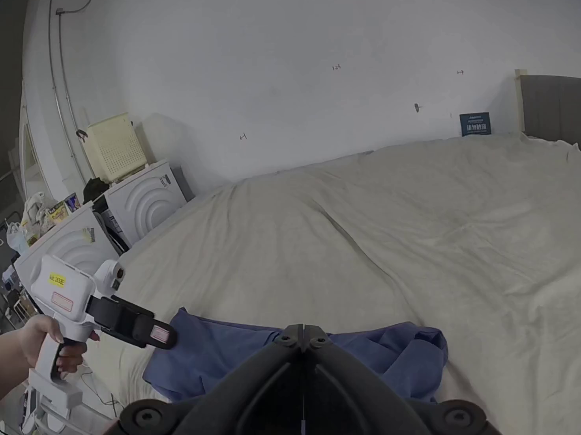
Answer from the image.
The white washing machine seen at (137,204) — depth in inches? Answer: 43.7
